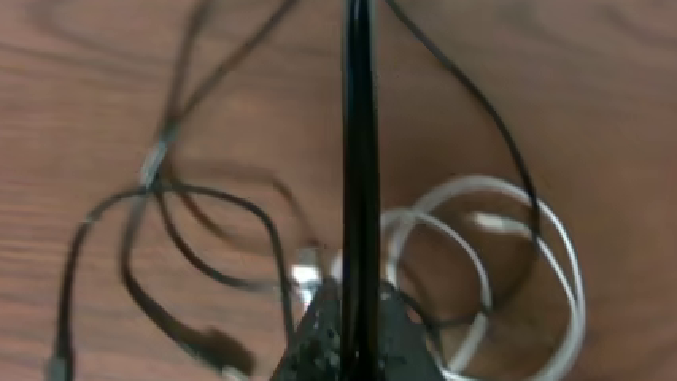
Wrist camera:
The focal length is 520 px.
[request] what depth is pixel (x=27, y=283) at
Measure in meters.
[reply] 0.292 m.
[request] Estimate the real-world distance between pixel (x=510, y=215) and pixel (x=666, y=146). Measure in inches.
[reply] 5.2 in.
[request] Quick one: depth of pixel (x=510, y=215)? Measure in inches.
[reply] 12.9 in.
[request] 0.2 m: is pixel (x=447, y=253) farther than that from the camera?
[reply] Yes.
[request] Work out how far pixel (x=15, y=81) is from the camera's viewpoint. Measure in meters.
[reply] 0.325 m.
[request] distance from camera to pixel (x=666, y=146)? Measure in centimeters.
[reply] 35.4 cm.
